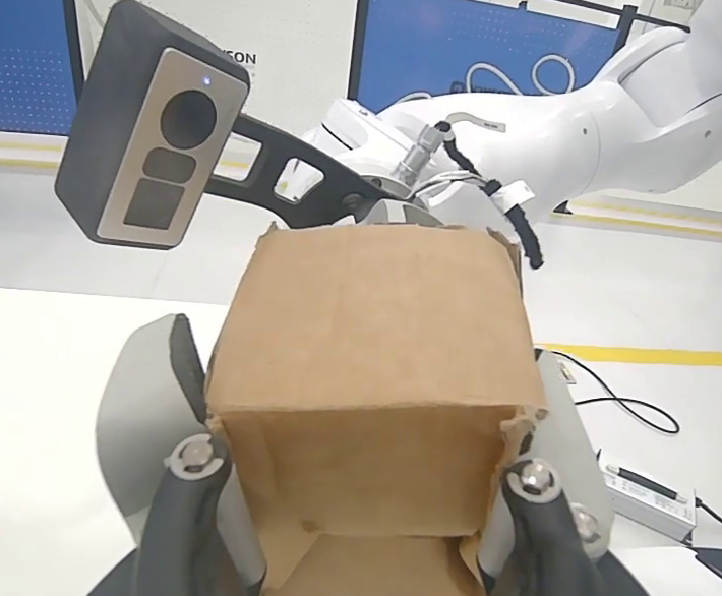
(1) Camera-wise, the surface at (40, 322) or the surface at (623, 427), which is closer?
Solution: Looking at the surface at (40, 322) and the surface at (623, 427), what sits nearer the lens is the surface at (40, 322).
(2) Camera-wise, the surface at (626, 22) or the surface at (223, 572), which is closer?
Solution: Looking at the surface at (626, 22) and the surface at (223, 572), what sits nearer the lens is the surface at (223, 572).
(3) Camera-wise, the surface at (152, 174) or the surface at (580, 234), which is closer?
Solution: Looking at the surface at (152, 174) and the surface at (580, 234), what sits nearer the lens is the surface at (152, 174).
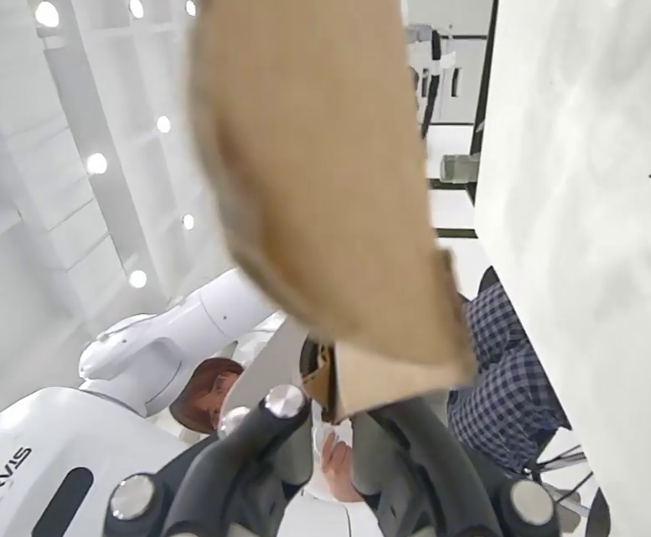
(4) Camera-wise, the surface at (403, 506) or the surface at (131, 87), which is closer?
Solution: Looking at the surface at (403, 506) and the surface at (131, 87), what sits nearer the lens is the surface at (403, 506).
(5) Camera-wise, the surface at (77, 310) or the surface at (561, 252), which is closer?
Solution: Looking at the surface at (77, 310) and the surface at (561, 252), what sits nearer the lens is the surface at (561, 252).
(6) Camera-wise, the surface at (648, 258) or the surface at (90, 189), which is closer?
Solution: Looking at the surface at (648, 258) and the surface at (90, 189), what sits nearer the lens is the surface at (648, 258).
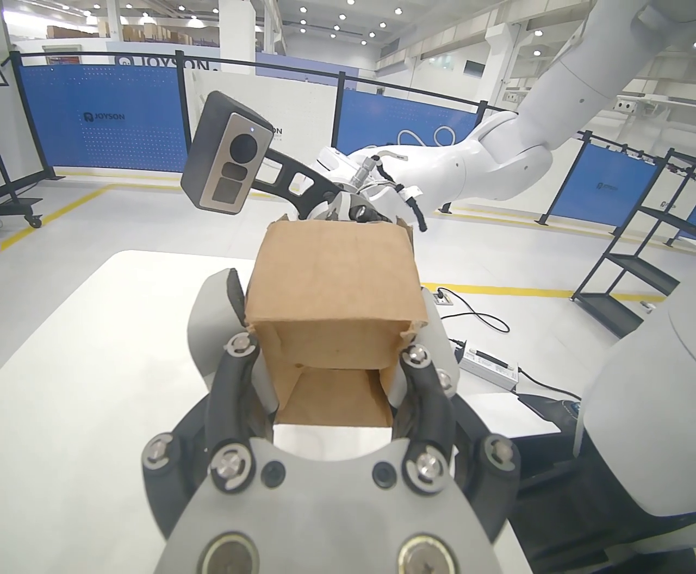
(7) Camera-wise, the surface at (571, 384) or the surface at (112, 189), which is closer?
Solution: Looking at the surface at (571, 384) and the surface at (112, 189), what sits nearer the lens is the surface at (571, 384).
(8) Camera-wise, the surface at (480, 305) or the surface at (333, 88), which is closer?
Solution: Looking at the surface at (480, 305) and the surface at (333, 88), what sits nearer the lens is the surface at (480, 305).
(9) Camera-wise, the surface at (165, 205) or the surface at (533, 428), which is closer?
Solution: Looking at the surface at (165, 205) and the surface at (533, 428), what sits nearer the lens is the surface at (533, 428).
